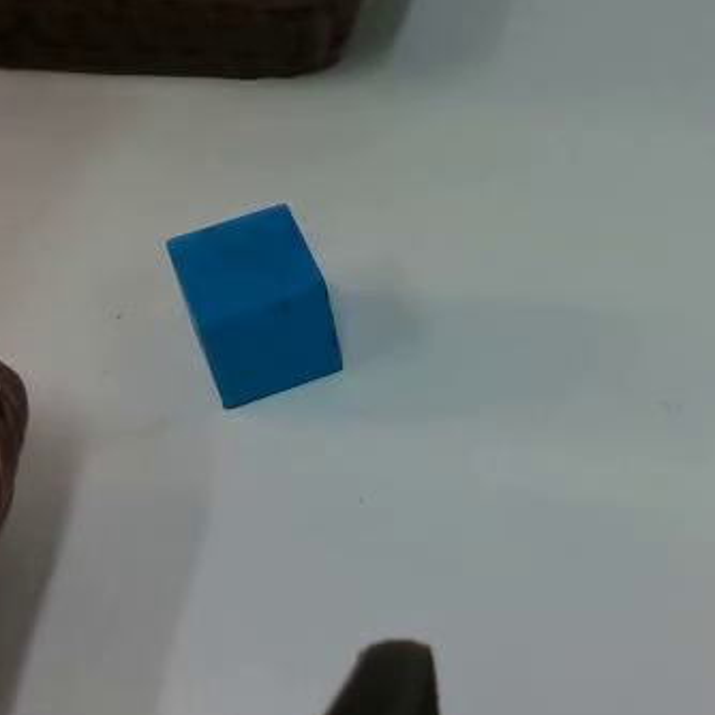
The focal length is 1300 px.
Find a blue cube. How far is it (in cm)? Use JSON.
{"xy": [247, 270], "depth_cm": 48.3}
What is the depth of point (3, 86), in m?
0.641
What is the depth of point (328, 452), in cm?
48.8
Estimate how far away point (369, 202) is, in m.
0.577
